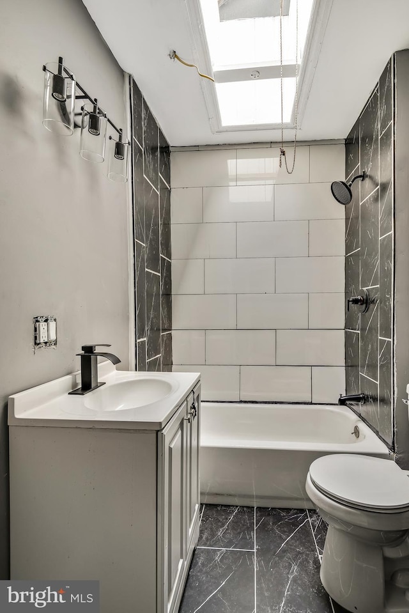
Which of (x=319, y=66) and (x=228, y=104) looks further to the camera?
(x=228, y=104)

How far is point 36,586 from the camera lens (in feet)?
3.49

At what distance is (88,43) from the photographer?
1653mm

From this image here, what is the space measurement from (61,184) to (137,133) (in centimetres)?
100

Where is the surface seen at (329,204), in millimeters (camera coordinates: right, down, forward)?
(1003, -816, 2908)

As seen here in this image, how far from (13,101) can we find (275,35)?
1484 millimetres

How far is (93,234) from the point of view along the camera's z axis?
168 cm

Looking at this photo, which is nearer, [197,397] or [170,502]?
[170,502]

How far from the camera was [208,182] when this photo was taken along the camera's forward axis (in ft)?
9.90

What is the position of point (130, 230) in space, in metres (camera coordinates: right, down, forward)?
(-0.43, -0.45, 2.12)

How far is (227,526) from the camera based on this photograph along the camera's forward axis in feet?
6.45

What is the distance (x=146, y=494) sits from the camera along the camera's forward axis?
1018 mm

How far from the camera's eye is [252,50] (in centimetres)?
201

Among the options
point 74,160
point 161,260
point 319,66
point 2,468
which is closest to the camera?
point 2,468

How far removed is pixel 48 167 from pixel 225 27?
1267 millimetres

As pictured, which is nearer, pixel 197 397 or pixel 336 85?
pixel 197 397

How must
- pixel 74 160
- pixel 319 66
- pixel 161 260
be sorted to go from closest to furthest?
pixel 74 160
pixel 319 66
pixel 161 260

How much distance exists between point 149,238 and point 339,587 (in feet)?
6.81

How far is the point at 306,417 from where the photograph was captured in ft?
9.19

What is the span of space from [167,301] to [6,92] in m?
1.98

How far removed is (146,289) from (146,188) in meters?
0.67

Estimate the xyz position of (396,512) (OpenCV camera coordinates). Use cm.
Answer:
(70, 75, 131)

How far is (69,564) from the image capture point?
1048 millimetres
